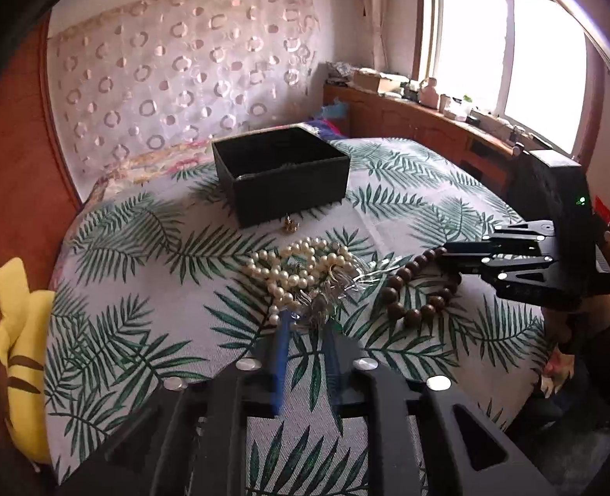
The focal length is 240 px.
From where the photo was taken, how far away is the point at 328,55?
1.732 meters

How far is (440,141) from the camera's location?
46.30 inches

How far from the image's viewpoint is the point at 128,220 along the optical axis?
0.252 m

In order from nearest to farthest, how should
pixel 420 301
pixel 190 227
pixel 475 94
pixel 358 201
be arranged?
pixel 420 301 → pixel 190 227 → pixel 358 201 → pixel 475 94

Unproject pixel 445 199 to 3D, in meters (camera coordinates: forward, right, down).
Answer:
(0.300, 0.203, -0.072)

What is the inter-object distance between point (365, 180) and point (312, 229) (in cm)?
13.5

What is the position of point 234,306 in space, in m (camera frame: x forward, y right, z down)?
(0.174, -0.054, 0.044)

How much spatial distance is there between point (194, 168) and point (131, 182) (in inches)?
34.35

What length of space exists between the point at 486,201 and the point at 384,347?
0.333m

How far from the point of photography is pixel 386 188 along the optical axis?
30.6 cm

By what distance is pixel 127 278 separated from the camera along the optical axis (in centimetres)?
18.6

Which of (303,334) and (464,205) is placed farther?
(464,205)

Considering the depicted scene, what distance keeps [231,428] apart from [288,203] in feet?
0.716

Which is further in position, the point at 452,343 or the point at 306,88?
the point at 306,88

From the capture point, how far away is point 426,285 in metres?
0.192

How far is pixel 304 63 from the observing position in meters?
1.694

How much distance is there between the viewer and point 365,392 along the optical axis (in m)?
0.065
